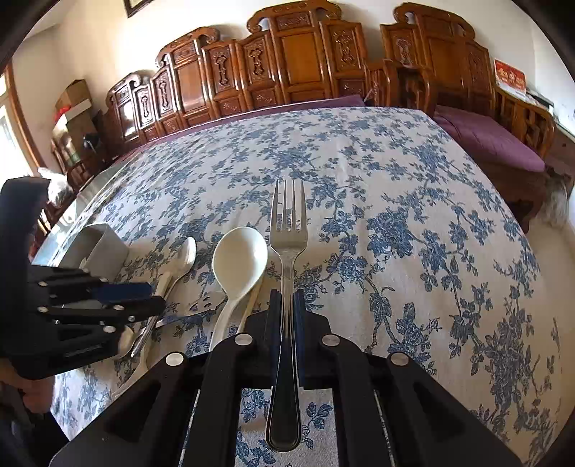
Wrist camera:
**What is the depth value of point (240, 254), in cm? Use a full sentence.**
Point (240, 254) has a depth from the camera of 20.0 centimeters.

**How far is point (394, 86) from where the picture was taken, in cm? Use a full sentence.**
The camera is separated from point (394, 86) by 46.9 centimeters.

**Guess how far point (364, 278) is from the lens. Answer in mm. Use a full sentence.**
From the lens, point (364, 278) is about 177 millimeters away.

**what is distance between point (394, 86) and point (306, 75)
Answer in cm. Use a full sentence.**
The segment joining point (394, 86) and point (306, 75) has a length of 66.9 centimeters.

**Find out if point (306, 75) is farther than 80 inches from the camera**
No

